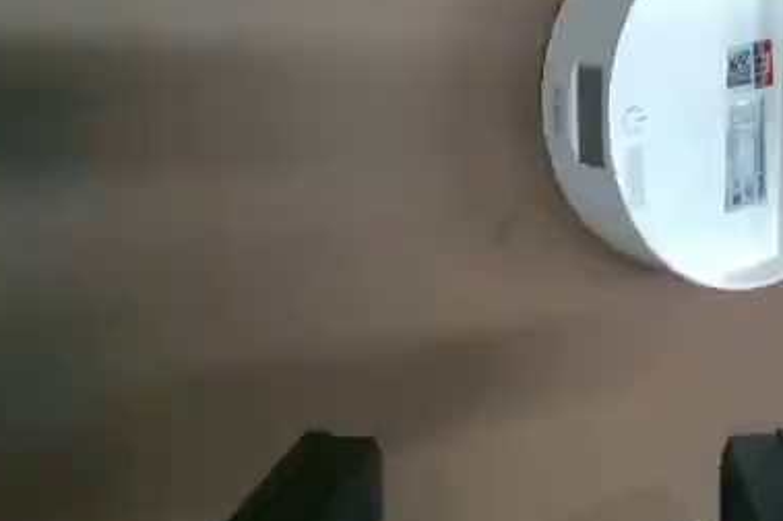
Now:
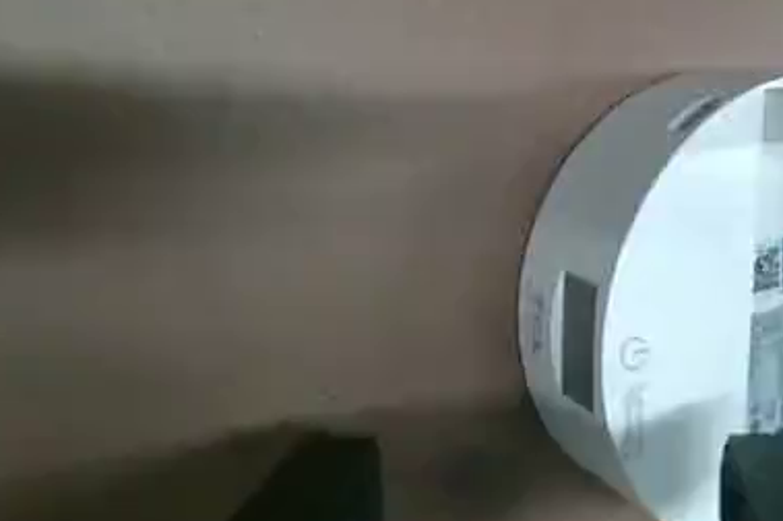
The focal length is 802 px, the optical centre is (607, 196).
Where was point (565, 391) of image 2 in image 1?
[581, 159]
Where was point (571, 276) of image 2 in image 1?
[582, 66]
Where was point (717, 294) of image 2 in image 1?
[699, 83]
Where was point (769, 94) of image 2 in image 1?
out of view
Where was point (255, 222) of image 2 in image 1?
[336, 27]
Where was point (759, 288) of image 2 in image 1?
[734, 83]
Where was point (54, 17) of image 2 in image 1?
out of view
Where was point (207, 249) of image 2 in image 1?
[303, 48]
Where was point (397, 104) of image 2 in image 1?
out of view
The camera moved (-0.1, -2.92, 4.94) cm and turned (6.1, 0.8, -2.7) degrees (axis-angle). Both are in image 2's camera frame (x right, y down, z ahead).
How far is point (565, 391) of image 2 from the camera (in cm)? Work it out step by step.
Same point in image 1: (581, 159)
Lens distortion: small
With the camera's turn undone = (581, 159) rotated by (-6.1, -0.8, 2.7) degrees = (570, 243)
Shift in y = 243 - 391 = -148 px
Pixels from centre = 243 - 196 = 47 px
Depth = (focal length · move down - pixels from centre · move ahead) / shift = (802 · (-2.92) - 47 · 4.94) / (-148) = (-2341.84 - 232.18) / (-148) = -2574.02 / (-148) = 17.4 cm
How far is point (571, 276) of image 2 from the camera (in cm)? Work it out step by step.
Same point in image 1: (582, 66)
Lens distortion: small
With the camera's turn undone = (582, 66) rotated by (-6.1, -0.8, 2.7) degrees = (575, 151)
Shift in y = 151 - 276 = -125 px
Pixels from centre = 151 - 196 = -45 px
Depth = (focal length · move down - pixels from centre · move ahead) / shift = (802 · (-2.92) - (-45) · 4.94) / (-125) = (-2341.84 - (-222.3)) / (-125) = -2119.54 / (-125) = 17.0 cm
